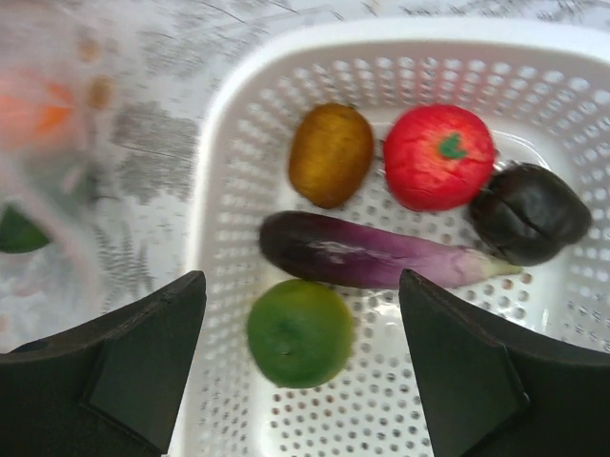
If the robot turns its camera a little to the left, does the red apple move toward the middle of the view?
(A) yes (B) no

(B)

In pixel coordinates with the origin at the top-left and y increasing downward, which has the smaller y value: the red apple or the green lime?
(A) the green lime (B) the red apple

(B)

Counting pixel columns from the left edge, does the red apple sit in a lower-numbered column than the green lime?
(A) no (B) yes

(A)

